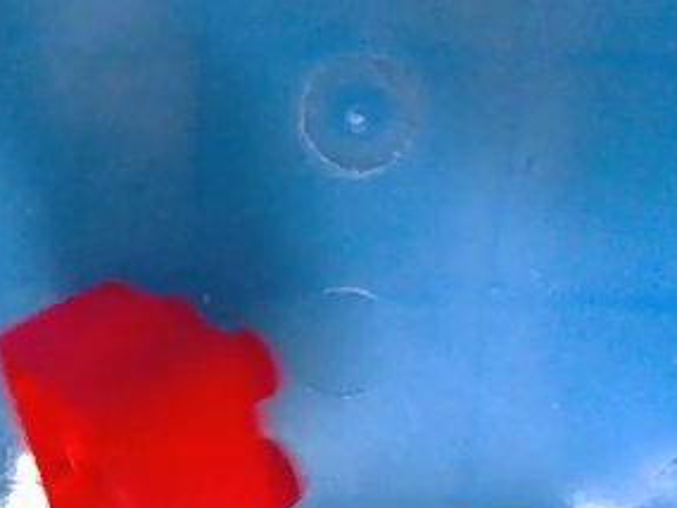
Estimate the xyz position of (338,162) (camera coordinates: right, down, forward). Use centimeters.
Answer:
(0.0, -1.3, 13.2)

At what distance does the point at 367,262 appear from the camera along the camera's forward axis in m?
0.136

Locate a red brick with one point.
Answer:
(162,487)

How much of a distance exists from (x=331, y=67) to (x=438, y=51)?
0.048 ft

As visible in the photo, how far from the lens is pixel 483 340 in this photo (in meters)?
0.141

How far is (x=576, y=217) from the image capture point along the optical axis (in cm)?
13.7

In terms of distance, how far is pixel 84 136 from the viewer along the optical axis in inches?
5.02

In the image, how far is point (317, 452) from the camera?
14.4 centimetres

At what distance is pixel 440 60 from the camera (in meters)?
0.129

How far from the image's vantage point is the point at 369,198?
133 millimetres

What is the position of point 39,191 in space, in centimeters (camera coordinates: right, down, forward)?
(-4.3, -0.9, 12.9)

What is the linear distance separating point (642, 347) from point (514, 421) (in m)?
0.021

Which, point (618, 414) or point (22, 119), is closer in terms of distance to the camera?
point (22, 119)

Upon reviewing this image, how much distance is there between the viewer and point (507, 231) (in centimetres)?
13.6

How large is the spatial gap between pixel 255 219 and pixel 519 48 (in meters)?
0.043
